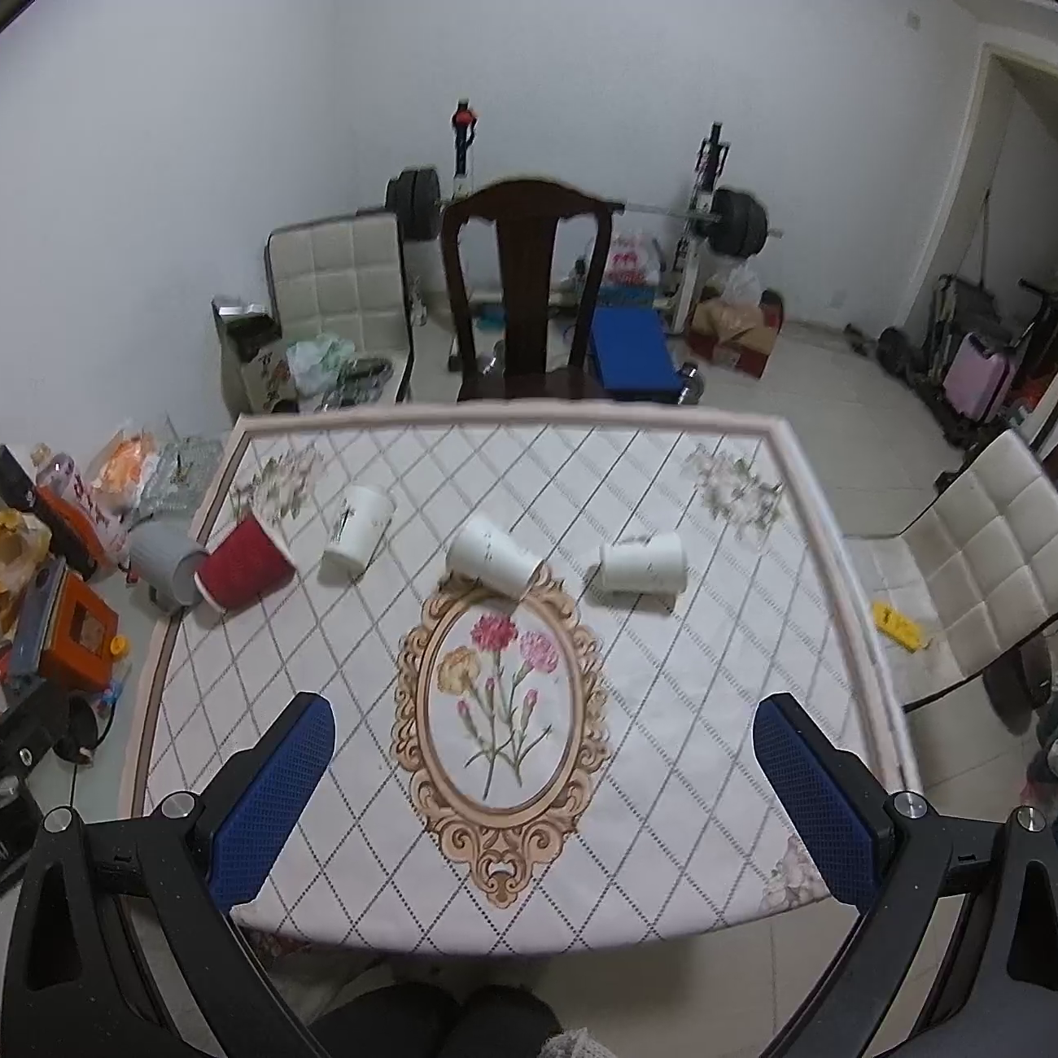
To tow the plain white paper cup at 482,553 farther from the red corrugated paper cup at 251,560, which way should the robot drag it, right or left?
Right.

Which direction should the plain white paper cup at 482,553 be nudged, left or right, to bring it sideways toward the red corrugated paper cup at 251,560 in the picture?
Left.

